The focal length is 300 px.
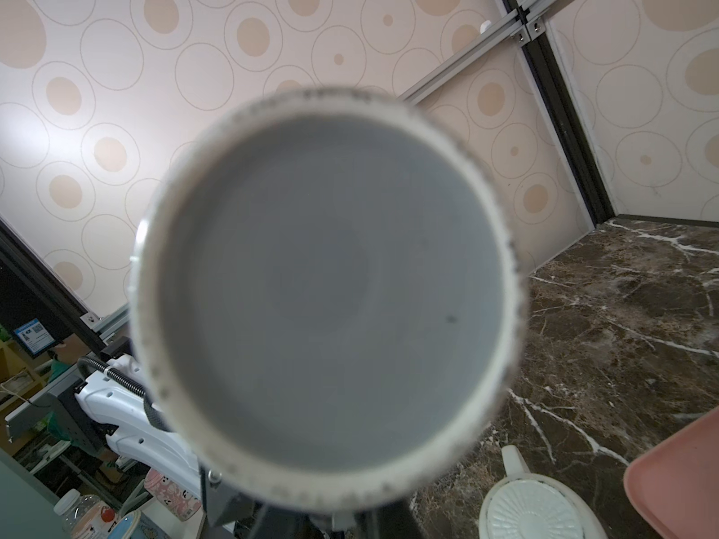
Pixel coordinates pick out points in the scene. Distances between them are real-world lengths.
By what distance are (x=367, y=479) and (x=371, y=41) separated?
0.68 meters

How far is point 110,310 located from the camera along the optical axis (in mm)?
589

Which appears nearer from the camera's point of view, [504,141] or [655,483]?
[655,483]

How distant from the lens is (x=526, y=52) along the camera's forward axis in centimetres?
61.1

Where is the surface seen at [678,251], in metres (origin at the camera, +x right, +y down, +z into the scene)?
(0.491, -0.026, 0.507)

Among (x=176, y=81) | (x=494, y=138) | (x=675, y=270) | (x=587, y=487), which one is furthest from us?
(x=494, y=138)

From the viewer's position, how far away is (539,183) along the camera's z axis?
2.266 ft

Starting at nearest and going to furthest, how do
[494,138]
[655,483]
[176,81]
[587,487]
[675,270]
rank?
[655,483] → [587,487] → [675,270] → [176,81] → [494,138]

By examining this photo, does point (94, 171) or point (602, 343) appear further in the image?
point (94, 171)

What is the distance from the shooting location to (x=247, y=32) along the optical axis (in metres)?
0.53

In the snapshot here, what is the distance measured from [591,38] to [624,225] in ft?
1.04

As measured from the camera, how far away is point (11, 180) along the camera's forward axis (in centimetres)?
50.7

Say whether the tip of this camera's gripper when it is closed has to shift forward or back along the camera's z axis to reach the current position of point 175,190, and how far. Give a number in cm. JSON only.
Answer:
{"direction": "back", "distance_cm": 5.2}

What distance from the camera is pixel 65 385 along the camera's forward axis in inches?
12.36

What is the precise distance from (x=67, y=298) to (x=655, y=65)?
1084mm

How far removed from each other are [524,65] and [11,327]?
1.23 meters

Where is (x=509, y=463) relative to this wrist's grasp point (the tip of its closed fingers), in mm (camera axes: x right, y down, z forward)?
(155, 130, 220)

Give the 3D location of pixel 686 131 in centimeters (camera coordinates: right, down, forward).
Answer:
(49.9, -19.8, 50.3)

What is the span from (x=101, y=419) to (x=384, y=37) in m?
0.70

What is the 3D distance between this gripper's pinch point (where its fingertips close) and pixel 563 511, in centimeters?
26.7

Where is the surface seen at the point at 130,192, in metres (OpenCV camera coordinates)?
(-0.445, -0.139, 0.548)

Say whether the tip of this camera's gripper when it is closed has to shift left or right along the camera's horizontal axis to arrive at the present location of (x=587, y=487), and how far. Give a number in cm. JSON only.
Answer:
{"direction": "right", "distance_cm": 24.3}

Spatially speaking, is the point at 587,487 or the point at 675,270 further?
the point at 675,270

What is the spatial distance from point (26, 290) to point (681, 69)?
1.27 m

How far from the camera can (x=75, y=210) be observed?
21.16 inches

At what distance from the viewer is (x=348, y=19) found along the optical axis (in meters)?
0.55

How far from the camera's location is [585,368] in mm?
438
